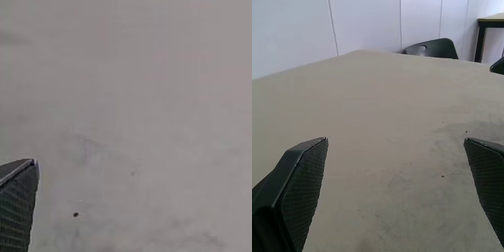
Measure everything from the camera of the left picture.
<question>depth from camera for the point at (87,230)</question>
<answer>Approximately 200 mm</answer>
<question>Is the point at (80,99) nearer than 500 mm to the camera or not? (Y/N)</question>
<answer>Y</answer>
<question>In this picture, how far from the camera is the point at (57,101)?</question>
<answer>Approximately 277 mm</answer>
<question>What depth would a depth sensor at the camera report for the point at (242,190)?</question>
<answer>Approximately 222 mm</answer>
